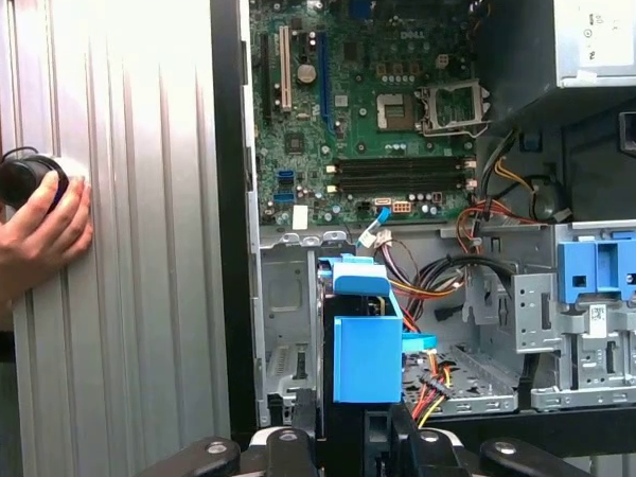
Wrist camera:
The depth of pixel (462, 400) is 30.7 centimeters.
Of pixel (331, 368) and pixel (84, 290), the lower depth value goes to pixel (331, 368).
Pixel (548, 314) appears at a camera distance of 31.5 centimeters.
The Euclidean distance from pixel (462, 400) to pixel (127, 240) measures 37.5 centimeters.
